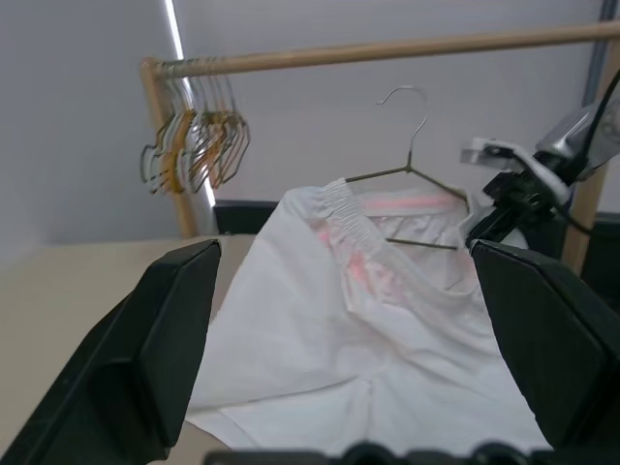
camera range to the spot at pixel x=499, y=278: 9.3 centimetres
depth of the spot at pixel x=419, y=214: 43.3 centimetres
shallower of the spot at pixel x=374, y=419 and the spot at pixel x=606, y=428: the spot at pixel x=606, y=428
